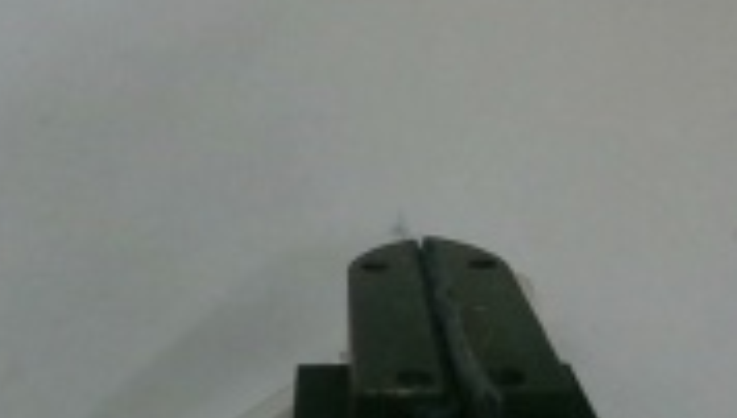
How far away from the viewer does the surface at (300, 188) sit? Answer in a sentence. Measured from the camera, the surface at (300, 188) is 13.1 centimeters away.
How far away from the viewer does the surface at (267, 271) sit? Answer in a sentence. Measured from the camera, the surface at (267, 271) is 12.5 centimeters away.
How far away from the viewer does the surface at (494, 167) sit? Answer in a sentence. Measured from the camera, the surface at (494, 167) is 13.5 centimeters away.
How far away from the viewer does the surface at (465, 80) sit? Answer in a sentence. Measured from the camera, the surface at (465, 80) is 14.1 centimeters away.
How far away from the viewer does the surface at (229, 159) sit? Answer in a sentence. Measured from the camera, the surface at (229, 159) is 13.2 centimeters away.
